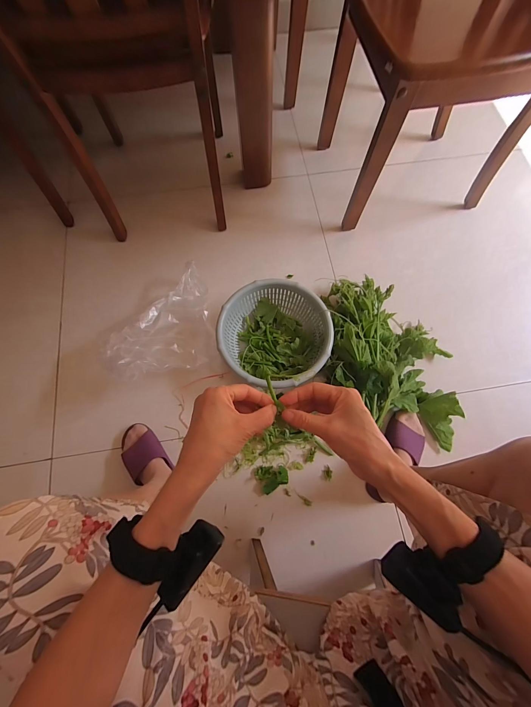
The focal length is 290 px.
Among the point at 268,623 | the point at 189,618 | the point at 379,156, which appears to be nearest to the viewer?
the point at 189,618

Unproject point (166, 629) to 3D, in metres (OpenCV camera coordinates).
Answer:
(-0.102, 0.284, 0.297)

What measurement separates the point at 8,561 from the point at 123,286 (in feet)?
2.52

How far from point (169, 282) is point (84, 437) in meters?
0.49

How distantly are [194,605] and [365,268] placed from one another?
0.89 m

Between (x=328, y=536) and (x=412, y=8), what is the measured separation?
164.8 centimetres

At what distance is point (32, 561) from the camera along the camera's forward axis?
24.6 centimetres

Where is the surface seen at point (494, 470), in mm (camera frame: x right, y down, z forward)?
(284, 146, 359)

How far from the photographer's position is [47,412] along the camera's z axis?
30.18 inches

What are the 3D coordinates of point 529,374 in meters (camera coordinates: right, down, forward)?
(0.720, 0.057, 0.789)

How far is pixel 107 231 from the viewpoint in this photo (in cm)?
93.5

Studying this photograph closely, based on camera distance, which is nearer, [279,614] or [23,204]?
[279,614]

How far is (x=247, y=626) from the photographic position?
364mm

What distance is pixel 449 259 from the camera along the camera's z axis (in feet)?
3.13

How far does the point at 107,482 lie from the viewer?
0.70 metres

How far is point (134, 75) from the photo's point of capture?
596mm

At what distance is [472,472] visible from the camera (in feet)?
1.29

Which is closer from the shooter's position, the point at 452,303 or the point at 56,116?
the point at 56,116

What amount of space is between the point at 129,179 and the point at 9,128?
336 mm

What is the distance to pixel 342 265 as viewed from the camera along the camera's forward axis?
91.2 cm

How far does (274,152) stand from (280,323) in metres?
0.72

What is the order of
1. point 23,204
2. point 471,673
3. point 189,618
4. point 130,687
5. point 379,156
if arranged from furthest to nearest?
point 23,204, point 379,156, point 189,618, point 471,673, point 130,687

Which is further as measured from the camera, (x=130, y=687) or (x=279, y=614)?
(x=279, y=614)
